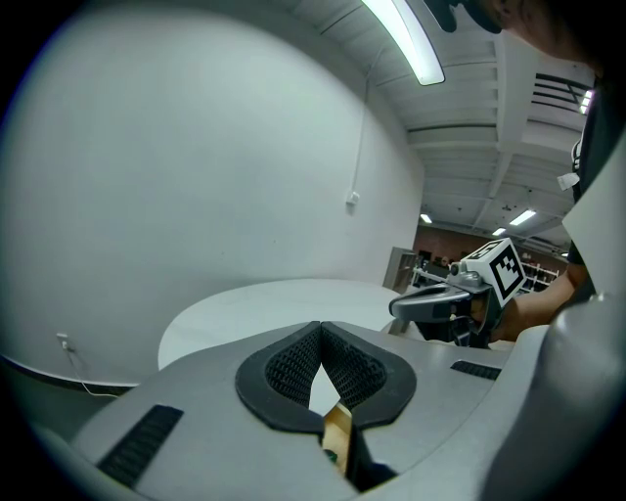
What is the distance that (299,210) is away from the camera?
798mm

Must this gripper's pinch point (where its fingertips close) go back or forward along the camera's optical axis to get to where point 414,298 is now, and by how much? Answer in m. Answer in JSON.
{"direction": "forward", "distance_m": 0.059}

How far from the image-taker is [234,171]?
54.9 cm

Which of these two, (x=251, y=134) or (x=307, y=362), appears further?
(x=251, y=134)

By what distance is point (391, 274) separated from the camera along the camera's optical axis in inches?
67.87

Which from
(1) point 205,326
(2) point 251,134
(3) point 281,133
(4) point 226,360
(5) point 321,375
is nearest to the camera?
(4) point 226,360

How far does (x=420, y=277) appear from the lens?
3.982 m

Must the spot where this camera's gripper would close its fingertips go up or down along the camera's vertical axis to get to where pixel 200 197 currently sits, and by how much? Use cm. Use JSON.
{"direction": "up", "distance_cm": 27.1}

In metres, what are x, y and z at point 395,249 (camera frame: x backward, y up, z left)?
(-1.693, 0.021, -0.989)

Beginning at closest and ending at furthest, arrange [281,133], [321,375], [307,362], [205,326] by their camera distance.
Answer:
[307,362] < [321,375] < [205,326] < [281,133]

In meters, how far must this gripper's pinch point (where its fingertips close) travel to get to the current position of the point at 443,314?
0.155

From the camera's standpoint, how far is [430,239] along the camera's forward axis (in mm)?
4616

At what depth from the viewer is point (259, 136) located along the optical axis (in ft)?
1.846

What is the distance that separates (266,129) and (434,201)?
14.903ft

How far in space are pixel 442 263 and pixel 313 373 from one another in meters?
5.497

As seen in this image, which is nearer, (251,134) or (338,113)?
(251,134)

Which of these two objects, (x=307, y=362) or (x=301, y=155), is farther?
(x=301, y=155)

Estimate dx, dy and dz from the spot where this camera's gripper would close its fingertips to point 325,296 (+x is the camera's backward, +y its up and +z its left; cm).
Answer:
(-62.5, -18.3, -4.3)

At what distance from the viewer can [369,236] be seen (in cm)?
129.2

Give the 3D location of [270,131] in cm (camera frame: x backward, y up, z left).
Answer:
(-58.3, 57.4, 21.5)

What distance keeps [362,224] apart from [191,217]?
113.5cm

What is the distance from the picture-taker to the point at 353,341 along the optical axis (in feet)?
0.253

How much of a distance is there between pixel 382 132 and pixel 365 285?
1.389m

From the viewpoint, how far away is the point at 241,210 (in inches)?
24.16

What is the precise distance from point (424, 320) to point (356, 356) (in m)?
0.146

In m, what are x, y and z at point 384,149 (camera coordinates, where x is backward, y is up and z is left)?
(-1.164, 0.962, -0.658)

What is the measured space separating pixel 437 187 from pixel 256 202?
12.421ft
